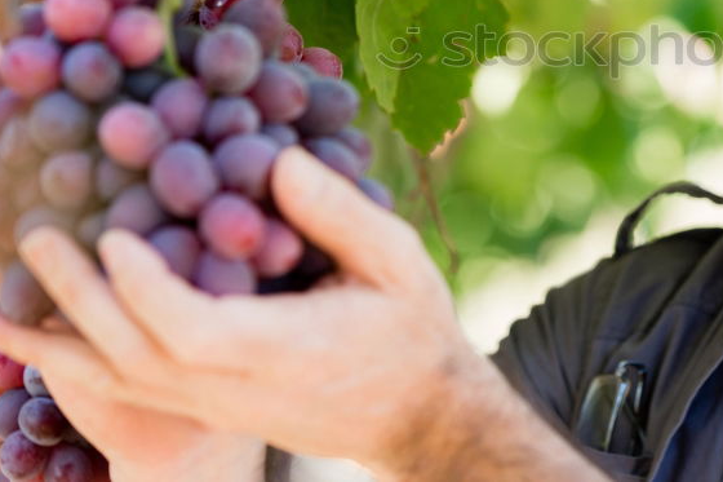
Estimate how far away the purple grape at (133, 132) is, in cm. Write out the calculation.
Edges: (105, 112), (156, 155)
Real size ≈ 2.0 cm
Apparent size = √((156 − 105)² + (155 − 112)²) = 67 px
Focal length ≈ 3740 px
Depth = focal length × real size ÷ apparent size = 3740 × 2.0 ÷ 67 = 111.6 cm
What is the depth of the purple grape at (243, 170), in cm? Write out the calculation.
Edges: (213, 152), (280, 152)
Real size ≈ 2.0 cm
Apparent size = 280 − 213 = 67 px
Depth = focal length × real size ÷ apparent size = 3740 × 2.0 ÷ 67 = 111.6 cm
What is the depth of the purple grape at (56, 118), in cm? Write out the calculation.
Edges: (26, 123), (94, 123)
Real size ≈ 2.1 cm
Apparent size = 94 − 26 = 68 px
Depth = focal length × real size ÷ apparent size = 3740 × 2.1 ÷ 68 = 115.5 cm
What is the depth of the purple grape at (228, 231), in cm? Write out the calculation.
Edges: (197, 226), (267, 226)
Real size ≈ 2.1 cm
Apparent size = 267 − 197 = 70 px
Depth = focal length × real size ÷ apparent size = 3740 × 2.1 ÷ 70 = 112.2 cm
